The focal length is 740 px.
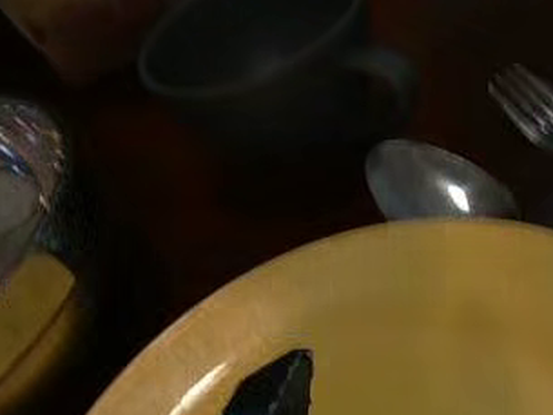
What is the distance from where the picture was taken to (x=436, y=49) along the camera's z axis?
339 millimetres

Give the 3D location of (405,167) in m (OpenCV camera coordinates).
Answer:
(0.046, -0.014, 0.261)

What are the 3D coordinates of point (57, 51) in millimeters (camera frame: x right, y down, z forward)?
(-120, -85, 444)

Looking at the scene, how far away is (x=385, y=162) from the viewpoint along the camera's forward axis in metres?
0.267

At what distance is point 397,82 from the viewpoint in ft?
0.840

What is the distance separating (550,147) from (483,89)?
0.050 metres

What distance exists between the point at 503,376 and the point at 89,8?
31.1 centimetres

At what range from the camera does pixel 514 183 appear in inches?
10.28

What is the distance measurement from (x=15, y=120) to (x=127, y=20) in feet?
0.459

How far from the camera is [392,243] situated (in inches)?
9.43

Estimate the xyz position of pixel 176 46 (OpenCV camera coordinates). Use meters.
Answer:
(-0.040, -0.066, 0.325)

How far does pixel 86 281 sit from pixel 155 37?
116 millimetres

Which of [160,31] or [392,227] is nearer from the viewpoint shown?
[392,227]

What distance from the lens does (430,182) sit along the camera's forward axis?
253 millimetres

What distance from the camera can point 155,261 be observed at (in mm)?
312

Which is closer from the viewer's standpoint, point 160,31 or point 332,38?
point 332,38

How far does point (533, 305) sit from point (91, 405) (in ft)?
0.516

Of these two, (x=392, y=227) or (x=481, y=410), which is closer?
(x=481, y=410)

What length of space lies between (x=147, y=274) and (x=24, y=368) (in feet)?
0.253

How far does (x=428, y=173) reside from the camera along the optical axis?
0.255 metres

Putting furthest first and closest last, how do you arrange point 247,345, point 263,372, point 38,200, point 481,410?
point 38,200 > point 247,345 > point 481,410 > point 263,372

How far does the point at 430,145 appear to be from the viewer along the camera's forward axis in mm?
265

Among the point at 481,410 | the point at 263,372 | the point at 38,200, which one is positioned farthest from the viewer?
the point at 38,200
